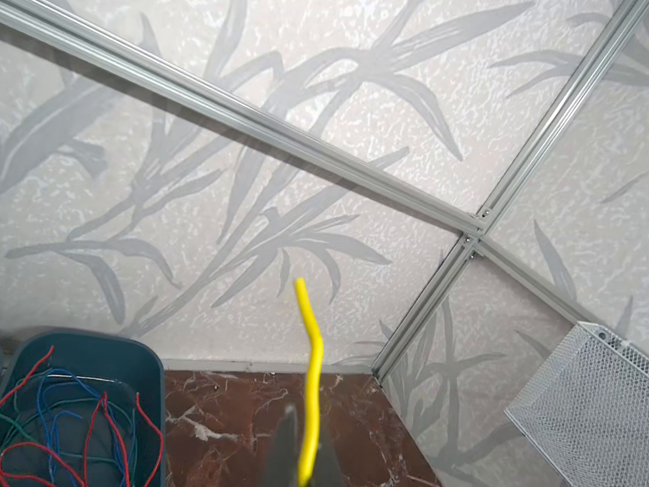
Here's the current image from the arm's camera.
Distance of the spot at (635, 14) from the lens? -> 0.668 m
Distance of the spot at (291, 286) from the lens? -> 0.675 m
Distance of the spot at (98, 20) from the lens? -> 0.351 m
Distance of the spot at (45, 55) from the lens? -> 0.345 m
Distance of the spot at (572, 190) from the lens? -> 0.714 m
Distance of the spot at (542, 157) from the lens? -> 0.759 m
